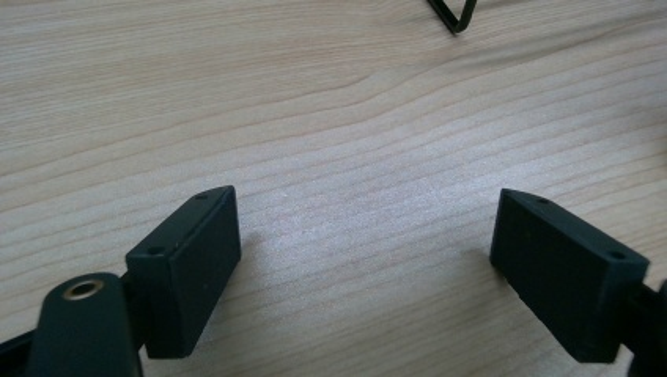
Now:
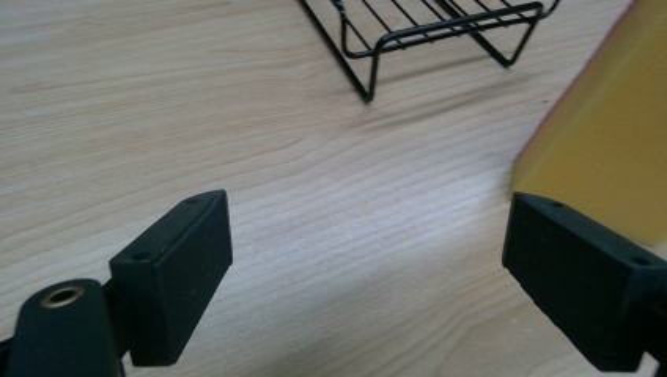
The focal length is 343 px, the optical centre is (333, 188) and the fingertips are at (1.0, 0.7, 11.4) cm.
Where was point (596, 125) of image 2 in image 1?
out of view
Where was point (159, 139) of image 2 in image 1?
[179, 68]
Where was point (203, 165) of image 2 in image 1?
[236, 104]
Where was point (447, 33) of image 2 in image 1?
out of view
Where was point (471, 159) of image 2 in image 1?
[609, 114]
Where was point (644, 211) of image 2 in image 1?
out of view
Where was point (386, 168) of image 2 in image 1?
[486, 121]
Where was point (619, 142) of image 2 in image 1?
out of view
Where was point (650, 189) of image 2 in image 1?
out of view
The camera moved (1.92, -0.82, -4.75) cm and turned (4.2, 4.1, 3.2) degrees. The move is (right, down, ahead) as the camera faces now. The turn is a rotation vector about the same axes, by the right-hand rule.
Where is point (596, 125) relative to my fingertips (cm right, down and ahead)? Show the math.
Same point in image 1: out of view, so can't triangulate
Estimated depth: about 12.3 cm
Right of the camera = (x - centre x) * depth / focal length = (596 - 333) * 12.3 / 343 = 9.4 cm
Down from the camera = (y - centre y) * depth / focal length = (125 - 188) * 12.3 / 343 = -2.3 cm
Offset = (right, down, depth) - fingertips = (9.4, -2.3, 12.3) - (1.0, 0.7, 11.4) = (8.4, -3.0, 0.9) cm
Would closing now pinch that exact spot? no
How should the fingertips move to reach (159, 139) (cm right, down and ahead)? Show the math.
Same point in image 1: (179, 68)
Lens distortion: small
Corrected for the turn = (179, 68) rotated by (-4.2, -4.1, -3.2) degrees = (146, 101)
Shift in y = 101 - 139 = -38 px
Pixels from centre = 101 - 188 = -87 px
Depth = (focal length * move down - pixels from centre * move ahead) / shift = (343 * (-0.82) - (-87) * (-4.75)) / (-38) = (-281.26 - 413.25) / (-38) = -694.51 / (-38) = 18.3 cm
Right of the camera = (x - centre x) * depth / focal length = (159 - 333) * 18.3 / 343 = -9.3 cm
Down from the camera = (y - centre y) * depth / focal length = (139 - 188) * 18.3 / 343 = -2.6 cm
Offset = (right, down, depth) - fingertips = (-9.3, -2.6, 18.3) - (1.0, 0.7, 11.4) = (-10.3, -3.3, 6.9) cm
Would closing now pinch that exact spot? no
